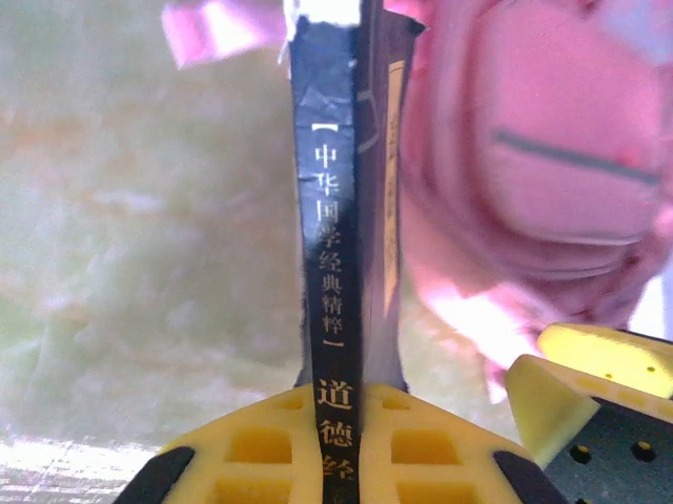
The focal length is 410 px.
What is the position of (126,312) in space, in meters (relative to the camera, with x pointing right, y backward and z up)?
(-0.102, -0.200, -0.030)

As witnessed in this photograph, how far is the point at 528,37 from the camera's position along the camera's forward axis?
0.766 feet

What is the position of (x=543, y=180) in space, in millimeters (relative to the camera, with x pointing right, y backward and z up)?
(130, -259, 45)

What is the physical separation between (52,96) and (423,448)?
20.5 cm

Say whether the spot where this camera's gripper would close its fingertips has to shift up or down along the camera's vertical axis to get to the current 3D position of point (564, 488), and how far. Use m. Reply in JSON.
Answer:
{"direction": "down", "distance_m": 0.050}

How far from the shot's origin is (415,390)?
0.29 metres

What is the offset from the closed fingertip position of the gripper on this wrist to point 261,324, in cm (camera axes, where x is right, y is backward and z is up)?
(-4.4, -13.9, -1.2)

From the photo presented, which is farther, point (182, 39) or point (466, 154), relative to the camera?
point (466, 154)

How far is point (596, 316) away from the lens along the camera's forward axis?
0.31m

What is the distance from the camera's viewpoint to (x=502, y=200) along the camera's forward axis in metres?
0.24

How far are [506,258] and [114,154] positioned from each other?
0.23 metres

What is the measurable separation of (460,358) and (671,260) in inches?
10.28

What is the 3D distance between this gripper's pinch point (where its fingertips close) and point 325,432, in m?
0.03

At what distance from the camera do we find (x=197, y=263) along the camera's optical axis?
0.705 feet

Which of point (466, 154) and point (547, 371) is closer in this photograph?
point (547, 371)

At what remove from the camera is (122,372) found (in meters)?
0.20

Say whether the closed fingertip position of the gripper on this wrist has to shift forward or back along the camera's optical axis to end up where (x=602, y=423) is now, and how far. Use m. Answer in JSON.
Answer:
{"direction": "forward", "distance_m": 0.035}

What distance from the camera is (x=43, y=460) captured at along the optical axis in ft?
0.61

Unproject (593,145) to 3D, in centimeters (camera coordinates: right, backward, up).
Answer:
(18.4, -29.2, 7.6)

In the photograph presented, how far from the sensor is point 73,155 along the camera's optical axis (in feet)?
0.61

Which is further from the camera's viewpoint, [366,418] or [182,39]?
[182,39]

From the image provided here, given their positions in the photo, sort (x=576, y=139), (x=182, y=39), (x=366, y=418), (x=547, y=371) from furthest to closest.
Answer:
(x=576, y=139), (x=182, y=39), (x=547, y=371), (x=366, y=418)

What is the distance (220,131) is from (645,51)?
1.088 feet

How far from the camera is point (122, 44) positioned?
19.2cm

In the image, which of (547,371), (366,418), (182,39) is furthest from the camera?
(182,39)

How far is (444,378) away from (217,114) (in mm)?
238

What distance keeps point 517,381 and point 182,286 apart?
0.16 metres
